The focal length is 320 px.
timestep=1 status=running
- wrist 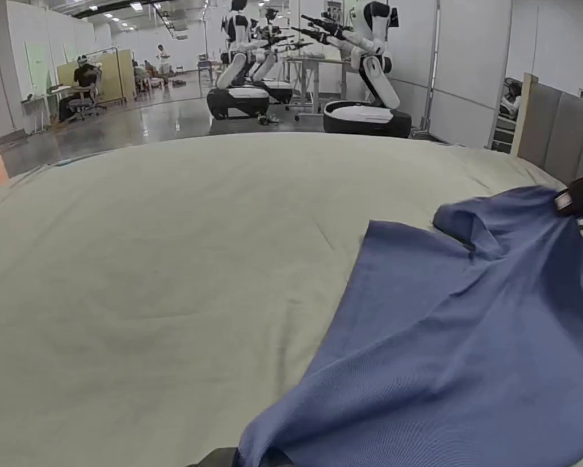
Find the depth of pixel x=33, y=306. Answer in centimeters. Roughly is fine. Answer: 29
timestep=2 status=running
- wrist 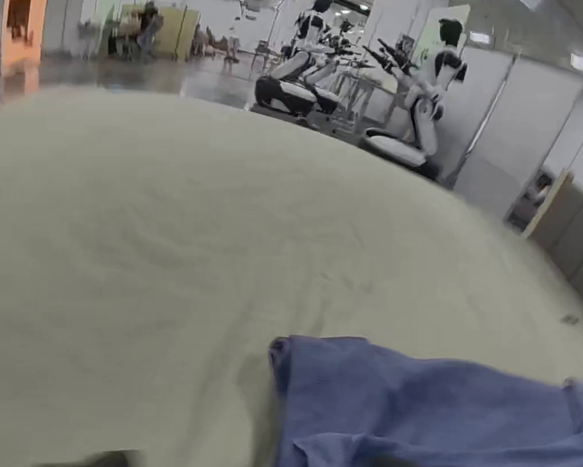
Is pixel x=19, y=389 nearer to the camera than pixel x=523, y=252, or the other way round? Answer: pixel x=19, y=389
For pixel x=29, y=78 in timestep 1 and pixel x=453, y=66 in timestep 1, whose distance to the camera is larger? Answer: pixel x=29, y=78 in timestep 1
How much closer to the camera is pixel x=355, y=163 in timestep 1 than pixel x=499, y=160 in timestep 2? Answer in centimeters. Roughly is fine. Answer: 209
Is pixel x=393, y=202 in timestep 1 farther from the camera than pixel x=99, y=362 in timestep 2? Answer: yes
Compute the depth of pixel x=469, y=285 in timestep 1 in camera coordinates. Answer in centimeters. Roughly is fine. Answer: 33
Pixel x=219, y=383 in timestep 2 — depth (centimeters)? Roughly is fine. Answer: 19
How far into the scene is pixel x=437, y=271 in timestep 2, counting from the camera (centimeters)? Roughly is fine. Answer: 47
